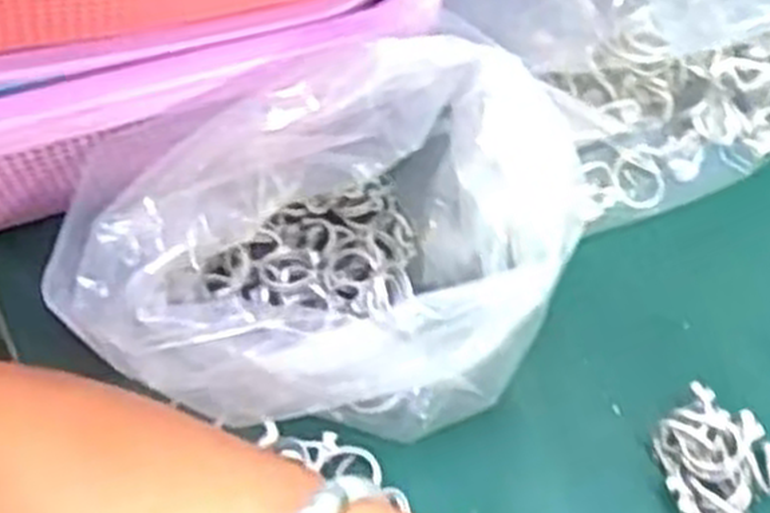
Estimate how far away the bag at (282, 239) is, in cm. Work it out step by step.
Endpoints: (57, 236), (582, 236)
Real size ≈ 17.9 cm
Size in pixels = 582 − 57 = 525 px
Focal length ≈ 980 px
Distance = focal length × real size / size in pixels = 980 × 17.9 / 525 = 33.4 cm
